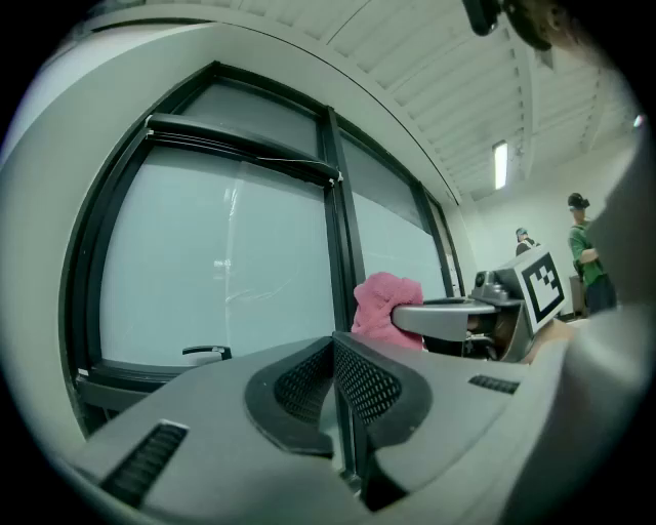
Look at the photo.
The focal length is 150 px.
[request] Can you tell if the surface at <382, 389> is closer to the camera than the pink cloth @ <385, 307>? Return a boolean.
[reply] True
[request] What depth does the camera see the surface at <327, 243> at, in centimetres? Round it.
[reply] ~68 centimetres
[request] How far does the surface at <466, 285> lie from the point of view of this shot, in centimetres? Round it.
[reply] ~209 centimetres
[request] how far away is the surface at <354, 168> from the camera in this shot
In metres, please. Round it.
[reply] ~1.06 metres
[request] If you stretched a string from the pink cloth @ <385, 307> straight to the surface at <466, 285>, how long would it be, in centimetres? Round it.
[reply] ~300 centimetres
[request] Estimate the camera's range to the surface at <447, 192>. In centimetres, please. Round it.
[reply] ~212 centimetres
